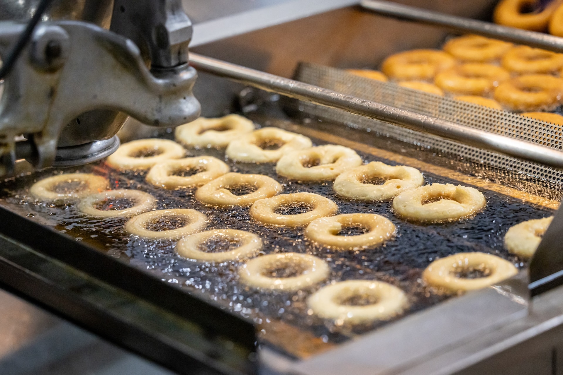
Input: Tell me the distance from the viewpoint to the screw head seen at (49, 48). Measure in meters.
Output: 0.776
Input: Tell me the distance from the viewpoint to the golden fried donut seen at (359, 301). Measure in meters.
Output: 0.905
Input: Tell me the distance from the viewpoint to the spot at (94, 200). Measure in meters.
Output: 1.129
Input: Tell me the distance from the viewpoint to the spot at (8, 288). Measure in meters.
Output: 0.951
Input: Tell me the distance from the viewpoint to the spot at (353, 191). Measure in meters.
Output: 1.120
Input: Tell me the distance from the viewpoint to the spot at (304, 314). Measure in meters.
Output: 0.884
